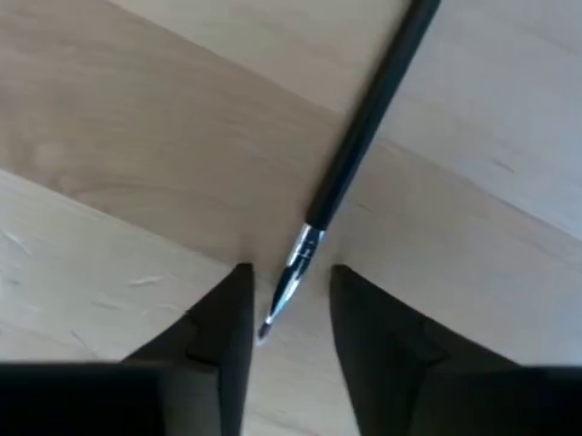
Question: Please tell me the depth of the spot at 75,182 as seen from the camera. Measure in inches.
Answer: 3.4in, roughly.

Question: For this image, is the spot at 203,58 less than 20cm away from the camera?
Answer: yes

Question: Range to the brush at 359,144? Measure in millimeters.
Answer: I'd say 88mm.

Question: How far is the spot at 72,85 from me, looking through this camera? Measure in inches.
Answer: Its depth is about 3.1in.

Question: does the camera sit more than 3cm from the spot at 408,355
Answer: yes

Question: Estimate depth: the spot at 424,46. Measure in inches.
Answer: About 3.3in.

